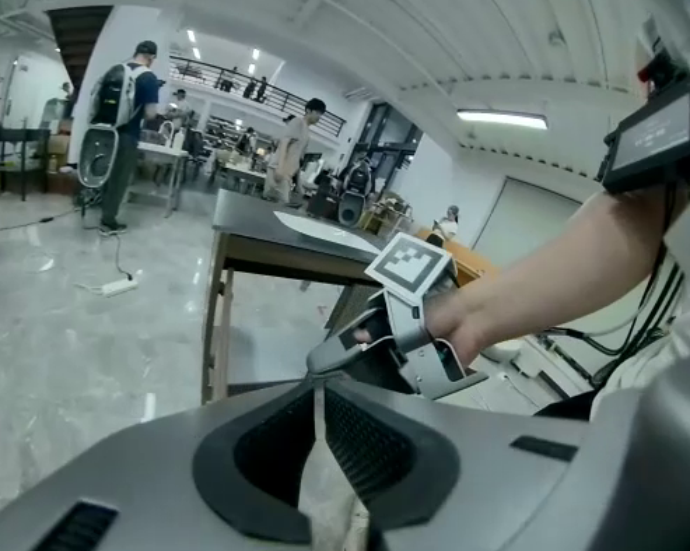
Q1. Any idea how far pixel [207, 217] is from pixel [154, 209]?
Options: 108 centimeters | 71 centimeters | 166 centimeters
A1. 71 centimeters

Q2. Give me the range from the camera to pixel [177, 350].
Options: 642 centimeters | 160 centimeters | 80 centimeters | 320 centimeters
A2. 80 centimeters

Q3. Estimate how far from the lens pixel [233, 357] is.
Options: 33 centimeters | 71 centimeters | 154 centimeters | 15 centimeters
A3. 71 centimeters

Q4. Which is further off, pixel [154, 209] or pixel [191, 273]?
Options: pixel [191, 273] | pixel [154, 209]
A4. pixel [154, 209]

